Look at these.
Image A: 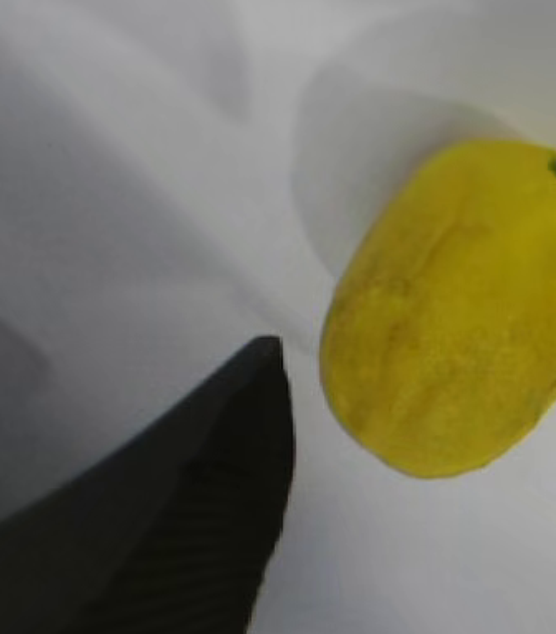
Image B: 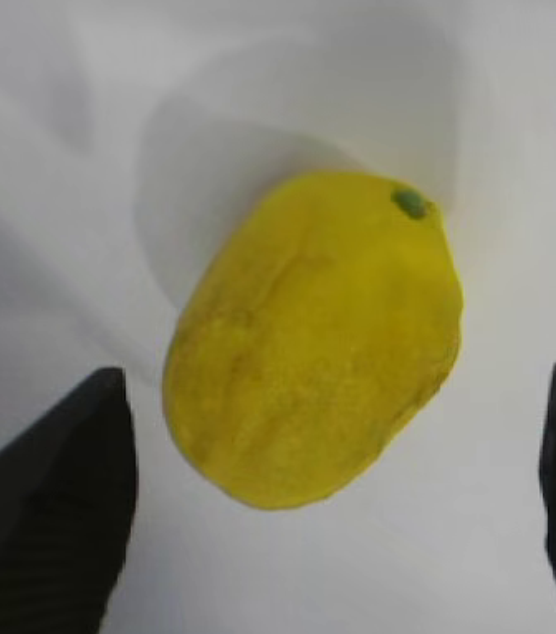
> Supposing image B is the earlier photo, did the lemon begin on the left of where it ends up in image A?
yes
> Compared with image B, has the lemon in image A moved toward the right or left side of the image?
right
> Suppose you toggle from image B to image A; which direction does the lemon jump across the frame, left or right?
right
